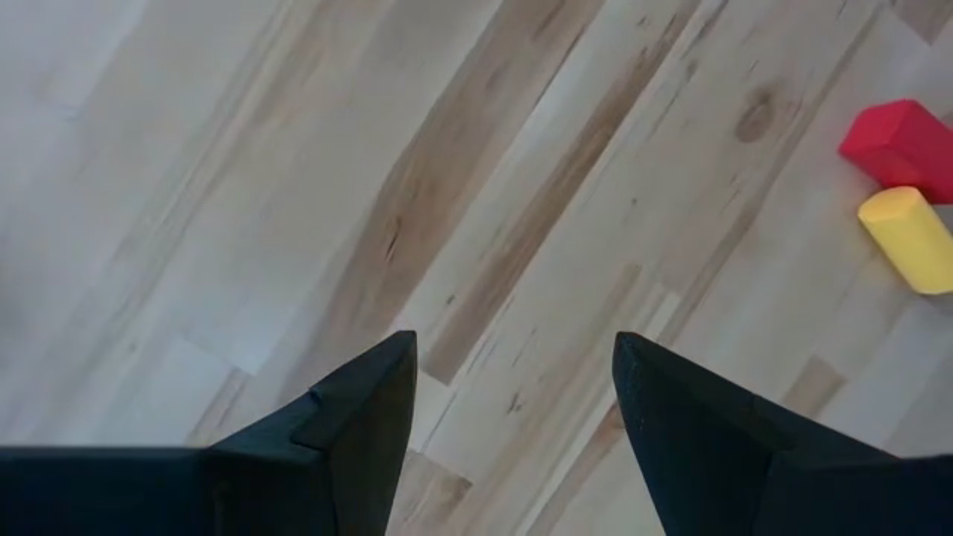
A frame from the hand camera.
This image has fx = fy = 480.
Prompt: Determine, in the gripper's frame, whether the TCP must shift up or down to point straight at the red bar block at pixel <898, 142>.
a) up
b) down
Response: a) up

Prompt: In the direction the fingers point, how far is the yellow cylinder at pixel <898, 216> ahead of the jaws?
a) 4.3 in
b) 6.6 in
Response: b) 6.6 in

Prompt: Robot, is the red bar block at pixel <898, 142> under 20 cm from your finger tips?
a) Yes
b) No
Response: b) No

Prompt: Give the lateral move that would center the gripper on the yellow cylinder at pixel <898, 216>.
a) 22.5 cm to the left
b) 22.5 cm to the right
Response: b) 22.5 cm to the right

